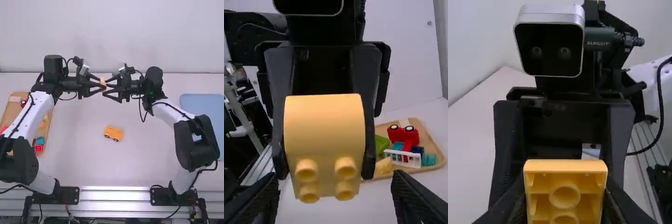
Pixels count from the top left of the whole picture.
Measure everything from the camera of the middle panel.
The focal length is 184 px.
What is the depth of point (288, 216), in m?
0.479
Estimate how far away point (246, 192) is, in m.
0.070
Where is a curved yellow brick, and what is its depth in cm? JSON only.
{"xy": [325, 123], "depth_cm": 7.2}
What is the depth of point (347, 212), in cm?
43.6
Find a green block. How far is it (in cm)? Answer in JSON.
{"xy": [380, 144], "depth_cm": 55.8}
